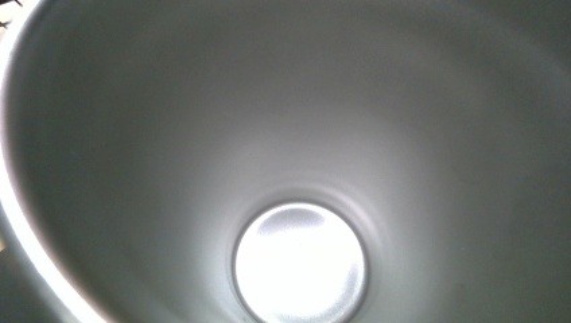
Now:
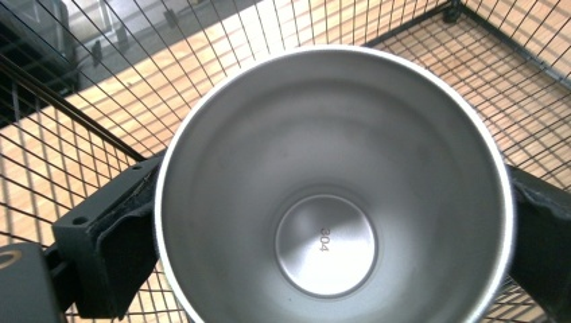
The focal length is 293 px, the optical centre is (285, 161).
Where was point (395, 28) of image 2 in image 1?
out of view
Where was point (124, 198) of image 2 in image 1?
on the gripper
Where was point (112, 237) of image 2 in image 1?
on the gripper
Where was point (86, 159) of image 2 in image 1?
out of view
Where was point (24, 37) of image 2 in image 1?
out of view
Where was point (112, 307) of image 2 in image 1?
on the gripper
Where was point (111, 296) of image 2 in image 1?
on the gripper
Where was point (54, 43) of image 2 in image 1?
out of view
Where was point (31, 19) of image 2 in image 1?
out of view
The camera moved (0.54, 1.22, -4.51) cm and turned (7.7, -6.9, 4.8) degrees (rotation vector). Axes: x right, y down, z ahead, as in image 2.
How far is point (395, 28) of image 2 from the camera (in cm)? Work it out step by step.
Match in image 1: out of view, so can't triangulate
Depth ~ 27.3 cm
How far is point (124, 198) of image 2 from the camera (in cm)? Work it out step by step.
Match in image 1: it moves with the camera, so can't triangulate
Depth ~ 5.7 cm
